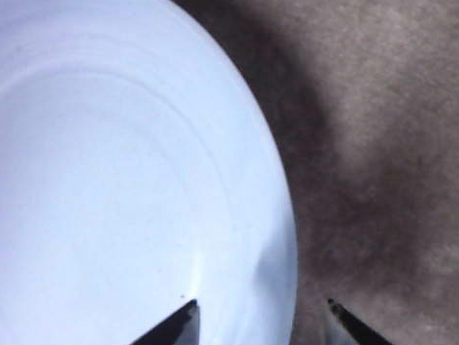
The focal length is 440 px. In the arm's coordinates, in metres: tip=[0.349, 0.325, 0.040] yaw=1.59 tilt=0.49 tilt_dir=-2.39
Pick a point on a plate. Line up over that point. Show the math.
Plate: at (95, 189)
Spot straight below the gripper: (270, 308)
Gap right in the image ~ -0.077 m
Gap up in the image ~ 0.038 m
Image right, in the arm's axes = (cos(yaw), sin(yaw)) = (cos(1.59), sin(1.59)) = (-0.019, 1.000)
Image up, in the arm's axes = (-sin(yaw), cos(yaw)) = (-1.000, -0.019)
Move = gap right * image right + gap up * image up = -0.077 * (-0.019, 1.000) + 0.038 * (-1.000, -0.019) = (-0.037, -0.078) m
Target = tip + move = (0.349, 0.325) + (-0.037, -0.078) = (0.312, 0.247) m
Distance to move = sqrt((-0.037)**2 + (-0.078)**2) = 0.086 m
Lined up to begin with (within 0.02 m)? 0.086 >= 0.02, so no
